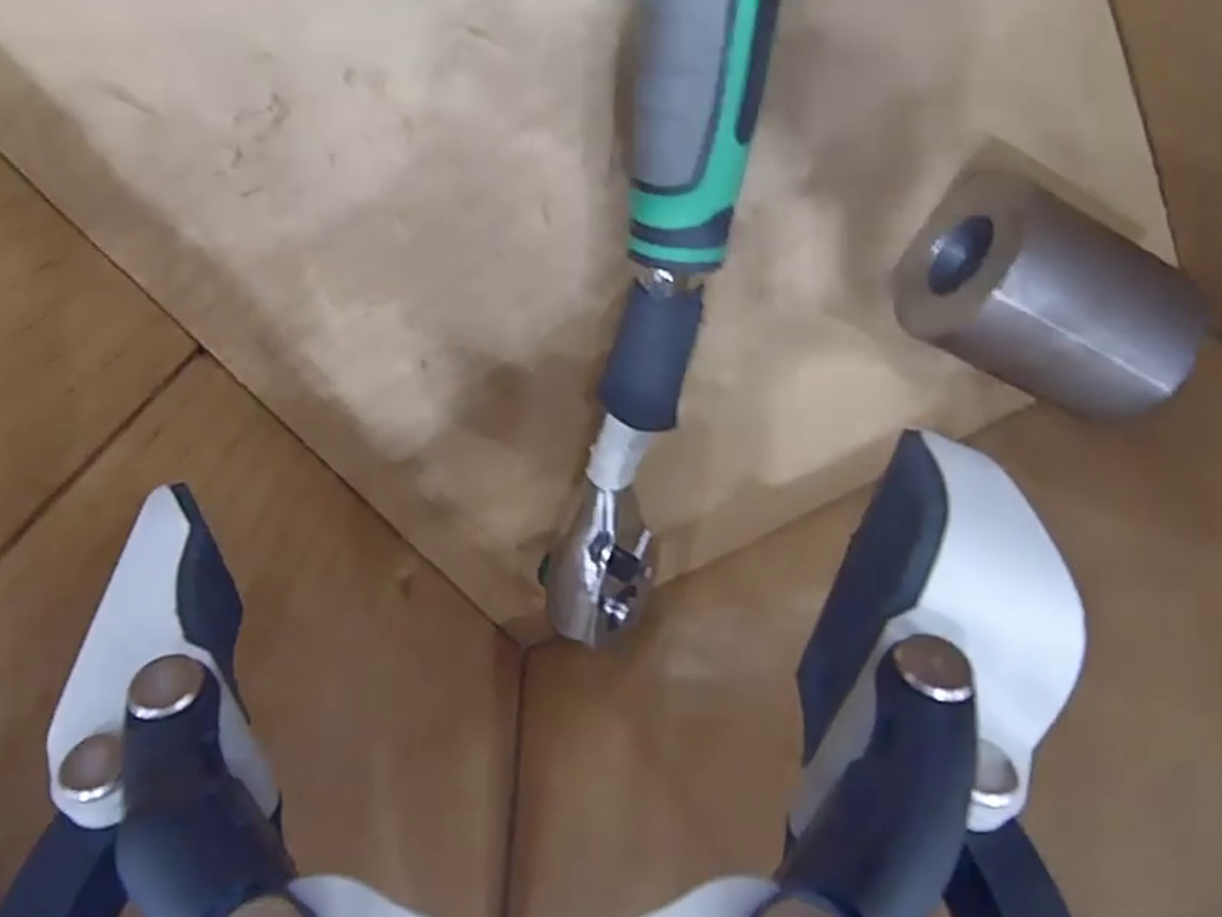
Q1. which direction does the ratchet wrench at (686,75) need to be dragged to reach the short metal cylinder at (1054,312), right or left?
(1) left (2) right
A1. (2) right

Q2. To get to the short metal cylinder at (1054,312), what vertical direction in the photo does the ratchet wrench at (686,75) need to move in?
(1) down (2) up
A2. (1) down

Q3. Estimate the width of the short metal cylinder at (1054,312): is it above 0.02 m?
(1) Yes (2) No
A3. (1) Yes

